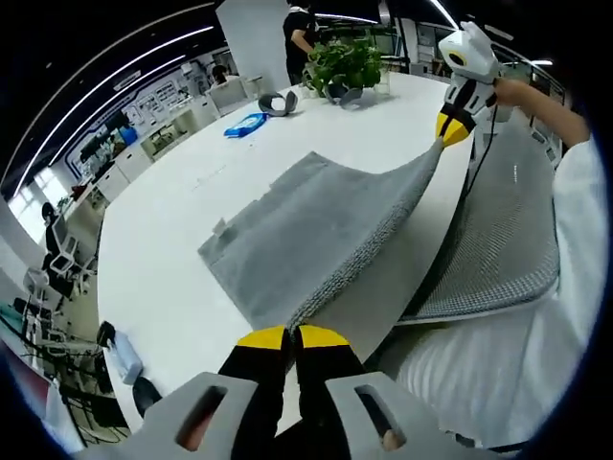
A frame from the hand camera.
Range to the potted plant at (347, 61)? A rough figure will do. Use a full sentence.
The potted plant at (347, 61) lies at roughly 58 cm from the camera.
Who's closer to the camera, pixel (351, 307) or the large white table at (182, 230)? Use a full sentence.
From the camera's viewpoint, the closer of pixel (351, 307) and the large white table at (182, 230) is pixel (351, 307).
How far from the camera would you say pixel (421, 208) is? A rough figure will do. Use a full sentence.
The range from the camera to pixel (421, 208) is 32 cm.
Judging from the image, how far is the large white table at (182, 230) from pixel (421, 208)? A rough figure will do. Use a full sentence.
The large white table at (182, 230) and pixel (421, 208) are 50 cm apart.
